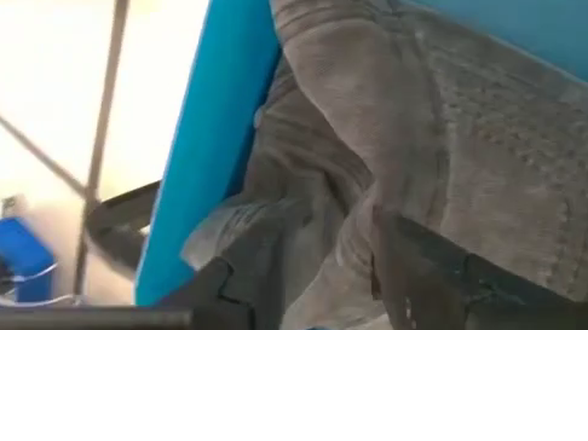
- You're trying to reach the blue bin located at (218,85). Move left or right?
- To grasp the blue bin located at (218,85), the jaws have to slide left.
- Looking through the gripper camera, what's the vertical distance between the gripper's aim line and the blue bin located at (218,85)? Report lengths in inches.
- The up/down offset of the blue bin located at (218,85) from the tool axis, in the gripper frame, is 1.0 inches up.
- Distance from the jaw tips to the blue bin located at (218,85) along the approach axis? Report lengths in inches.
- The along-axis distance from the fingertips to the blue bin located at (218,85) works out to 2.3 inches.
